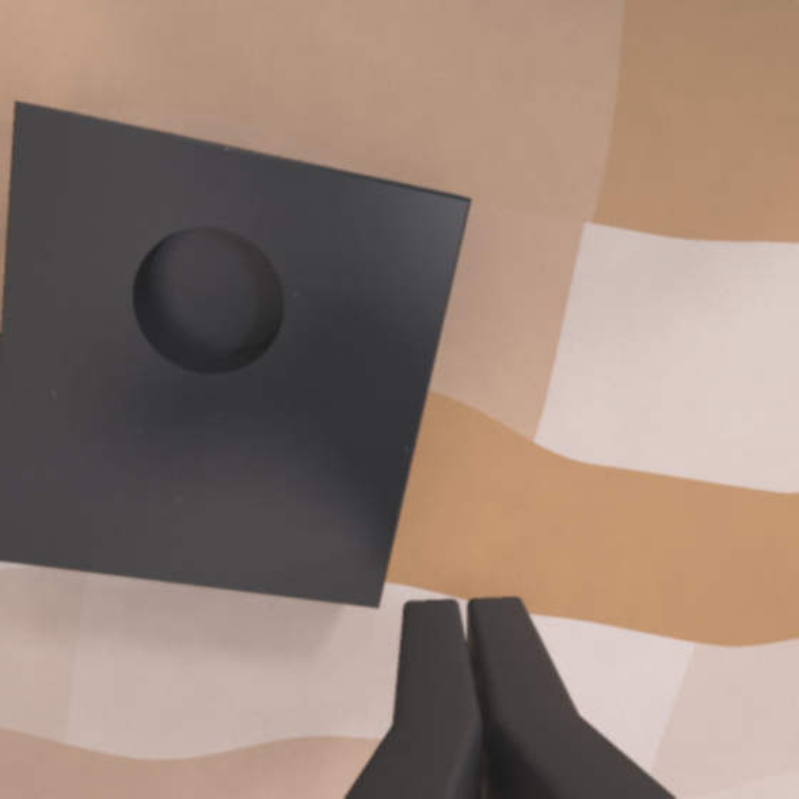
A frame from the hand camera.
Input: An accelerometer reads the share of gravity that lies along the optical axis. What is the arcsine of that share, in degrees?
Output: roughly 71 deg
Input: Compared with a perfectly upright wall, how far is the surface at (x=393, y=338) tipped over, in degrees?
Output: roughly 90 deg
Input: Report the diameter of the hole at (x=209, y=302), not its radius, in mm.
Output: roughly 20 millimetres
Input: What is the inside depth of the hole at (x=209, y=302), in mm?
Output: roughly 10 millimetres
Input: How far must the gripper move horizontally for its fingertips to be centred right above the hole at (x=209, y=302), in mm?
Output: roughly 56 millimetres
